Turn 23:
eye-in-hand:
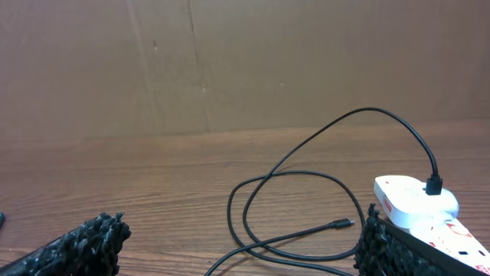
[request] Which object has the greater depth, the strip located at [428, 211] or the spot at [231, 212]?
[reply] The spot at [231, 212], it's more distant.
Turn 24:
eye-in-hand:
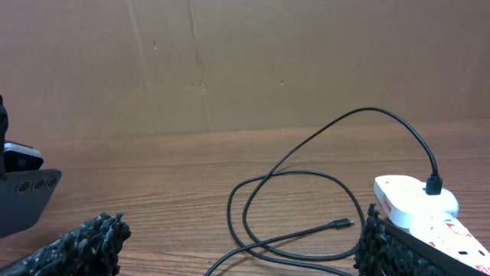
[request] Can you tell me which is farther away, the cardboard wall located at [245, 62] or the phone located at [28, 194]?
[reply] Farther: the cardboard wall
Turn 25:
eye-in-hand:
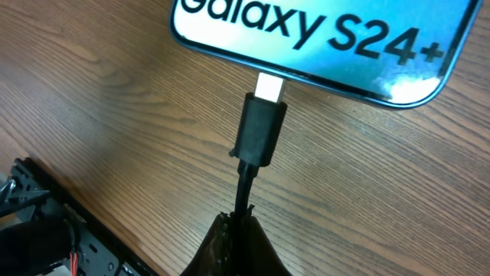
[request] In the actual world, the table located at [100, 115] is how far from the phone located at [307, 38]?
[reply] That's roughly 36.8 centimeters.
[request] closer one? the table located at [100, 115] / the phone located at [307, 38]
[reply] The nearer one is the phone.
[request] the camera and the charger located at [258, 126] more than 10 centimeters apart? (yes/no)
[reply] no
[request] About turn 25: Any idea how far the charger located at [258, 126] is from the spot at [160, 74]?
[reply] Roughly 28.1 centimeters in a straight line.
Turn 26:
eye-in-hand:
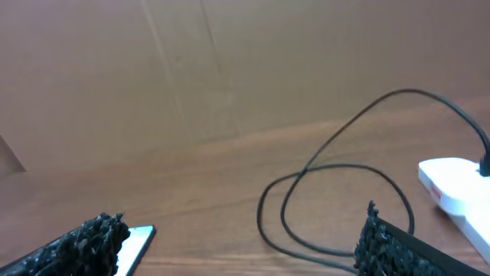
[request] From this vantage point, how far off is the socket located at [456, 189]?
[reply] Looks like 25.5 centimeters.
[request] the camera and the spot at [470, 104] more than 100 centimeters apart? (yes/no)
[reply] no
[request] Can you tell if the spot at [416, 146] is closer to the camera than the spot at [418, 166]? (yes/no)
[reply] no
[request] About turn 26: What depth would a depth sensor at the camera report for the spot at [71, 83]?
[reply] Its depth is about 69.5 centimeters.
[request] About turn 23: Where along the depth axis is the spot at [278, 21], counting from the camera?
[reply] The depth is 53.6 centimeters.
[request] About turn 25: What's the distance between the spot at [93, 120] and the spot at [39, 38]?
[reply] My estimate is 17.9 centimeters.
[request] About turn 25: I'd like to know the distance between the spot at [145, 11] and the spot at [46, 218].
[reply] That's roughly 30.4 centimeters.
